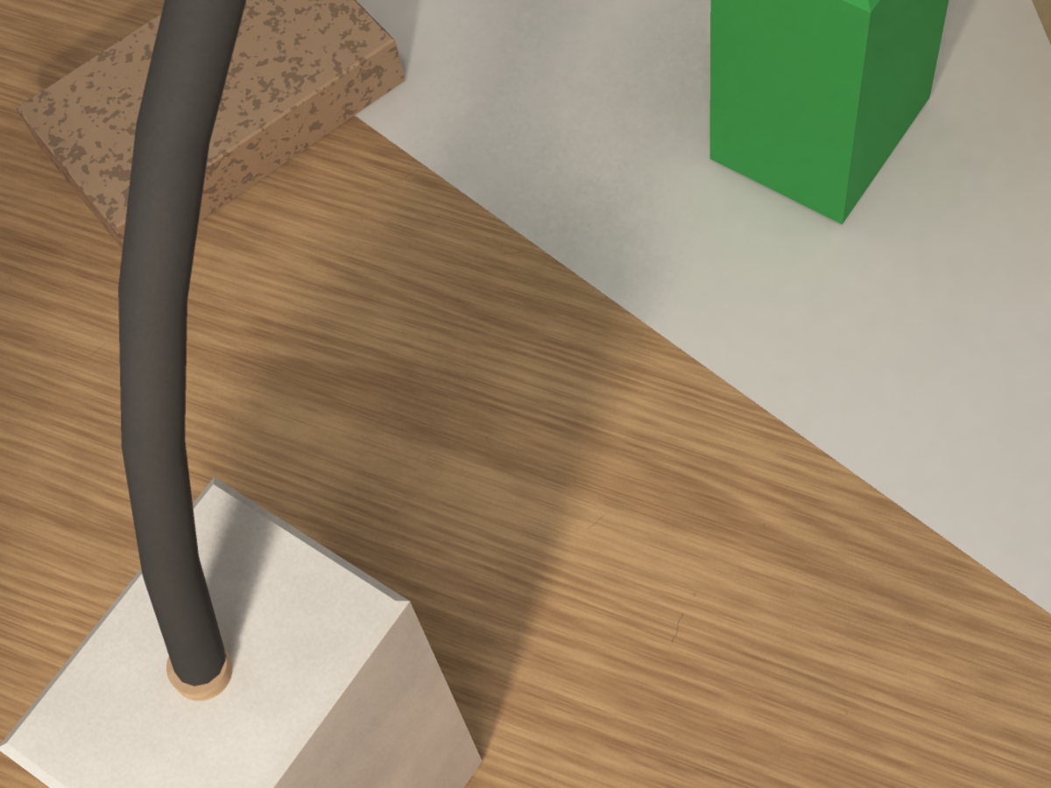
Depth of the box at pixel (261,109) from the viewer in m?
0.577 metres.
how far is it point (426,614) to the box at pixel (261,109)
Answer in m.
0.182 metres.
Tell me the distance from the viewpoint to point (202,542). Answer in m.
0.381 metres.
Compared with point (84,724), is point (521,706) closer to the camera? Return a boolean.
False
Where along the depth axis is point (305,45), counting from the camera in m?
0.587 metres.
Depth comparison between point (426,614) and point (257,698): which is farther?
Point (426,614).
